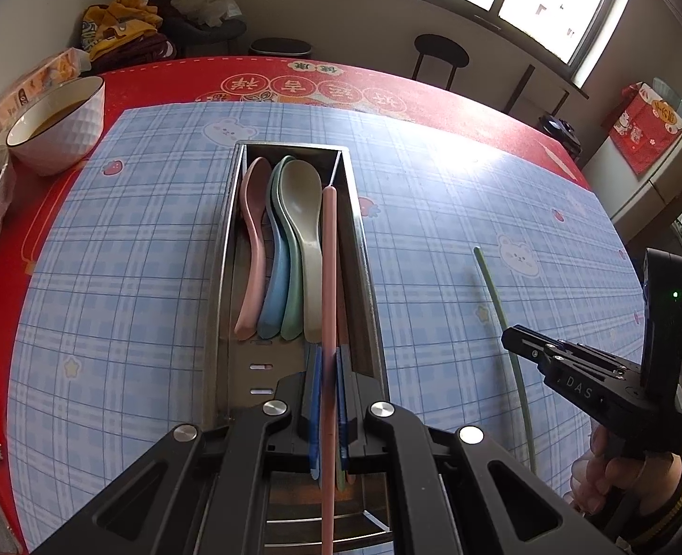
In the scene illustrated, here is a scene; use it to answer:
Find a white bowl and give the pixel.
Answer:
(57, 126)

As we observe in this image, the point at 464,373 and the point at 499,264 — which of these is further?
the point at 499,264

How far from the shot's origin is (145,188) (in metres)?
0.22

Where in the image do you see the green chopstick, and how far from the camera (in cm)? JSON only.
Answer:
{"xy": [499, 312], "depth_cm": 23.9}

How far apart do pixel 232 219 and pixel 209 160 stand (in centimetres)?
12.2

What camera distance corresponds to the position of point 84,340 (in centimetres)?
14.5

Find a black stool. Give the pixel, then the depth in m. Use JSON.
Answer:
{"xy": [439, 53], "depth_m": 0.896}

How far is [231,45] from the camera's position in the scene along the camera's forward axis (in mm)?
789

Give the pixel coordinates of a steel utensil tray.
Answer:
(229, 265)

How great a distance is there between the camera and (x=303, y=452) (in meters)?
0.06

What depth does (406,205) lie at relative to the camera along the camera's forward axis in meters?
0.28

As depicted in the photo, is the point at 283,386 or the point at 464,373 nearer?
the point at 283,386

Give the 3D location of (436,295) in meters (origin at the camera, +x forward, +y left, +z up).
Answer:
(0.233, -0.080, -0.015)

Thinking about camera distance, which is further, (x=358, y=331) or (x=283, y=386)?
(x=358, y=331)

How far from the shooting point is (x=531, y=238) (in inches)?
12.33

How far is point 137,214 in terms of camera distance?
0.20 meters

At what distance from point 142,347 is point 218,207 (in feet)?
0.43

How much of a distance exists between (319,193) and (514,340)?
199 mm

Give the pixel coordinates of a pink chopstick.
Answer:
(329,265)

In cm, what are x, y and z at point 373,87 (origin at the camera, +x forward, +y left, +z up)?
(41.9, -6.0, 32.4)

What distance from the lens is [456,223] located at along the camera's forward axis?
0.932 ft

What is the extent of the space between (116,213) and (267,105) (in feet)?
0.76
